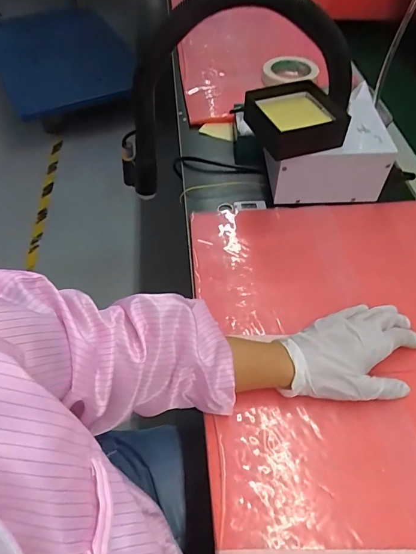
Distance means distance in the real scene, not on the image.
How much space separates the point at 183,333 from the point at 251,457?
0.13 meters

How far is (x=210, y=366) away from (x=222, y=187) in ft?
1.24

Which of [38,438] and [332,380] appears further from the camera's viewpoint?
[332,380]

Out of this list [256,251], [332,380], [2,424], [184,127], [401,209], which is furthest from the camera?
[184,127]

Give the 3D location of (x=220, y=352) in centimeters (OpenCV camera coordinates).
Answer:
(1.2, 6.9, 35.4)

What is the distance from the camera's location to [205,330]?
0.36 m

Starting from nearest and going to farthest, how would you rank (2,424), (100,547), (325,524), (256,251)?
(2,424), (100,547), (325,524), (256,251)

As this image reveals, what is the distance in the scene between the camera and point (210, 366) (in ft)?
1.09

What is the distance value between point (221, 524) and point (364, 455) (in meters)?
0.15

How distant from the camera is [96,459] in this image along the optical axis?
0.20 meters

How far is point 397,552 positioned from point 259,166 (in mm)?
538

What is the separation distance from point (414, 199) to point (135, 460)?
0.54m

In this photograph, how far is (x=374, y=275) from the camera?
522 millimetres

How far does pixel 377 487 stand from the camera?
1.134 ft

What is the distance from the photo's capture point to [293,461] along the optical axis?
358 mm

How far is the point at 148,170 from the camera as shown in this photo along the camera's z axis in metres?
0.61

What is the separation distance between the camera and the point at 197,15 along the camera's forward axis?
1.417 feet

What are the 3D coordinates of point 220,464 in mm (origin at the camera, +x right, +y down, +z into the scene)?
(12, 176, 357)

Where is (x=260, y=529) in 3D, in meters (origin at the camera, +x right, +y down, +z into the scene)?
(0.045, 0.216, 0.323)

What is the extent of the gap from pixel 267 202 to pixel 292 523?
423 millimetres

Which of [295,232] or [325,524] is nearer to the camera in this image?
[325,524]

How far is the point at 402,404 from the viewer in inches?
15.60
